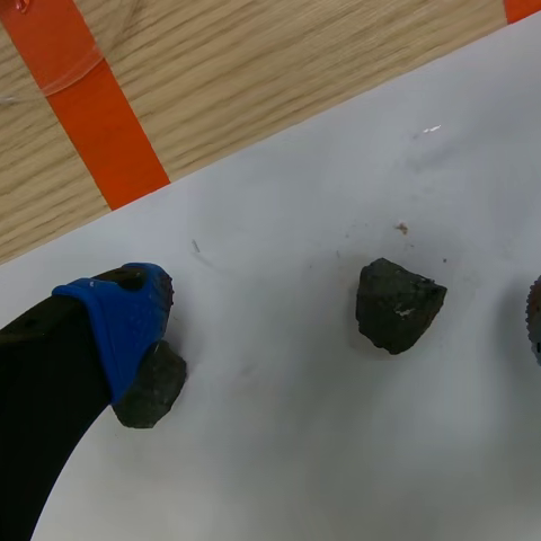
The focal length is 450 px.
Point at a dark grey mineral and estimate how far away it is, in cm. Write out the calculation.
Pixel: (399, 303)
Endpoints: (376, 345), (409, 271)
Apparent span = sqrt((409 - 376)^2 + (345 - 271)^2) = 81 px
Physical span: about 2.2 cm
Depth = focal length * physical span / apparent span = 450 * 2.2 / 81 = 12.2 cm
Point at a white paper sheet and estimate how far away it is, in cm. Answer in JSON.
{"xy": [301, 434], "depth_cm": 15.2}
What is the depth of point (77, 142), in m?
0.121
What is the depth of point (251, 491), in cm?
16.2
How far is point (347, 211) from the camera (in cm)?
12.6
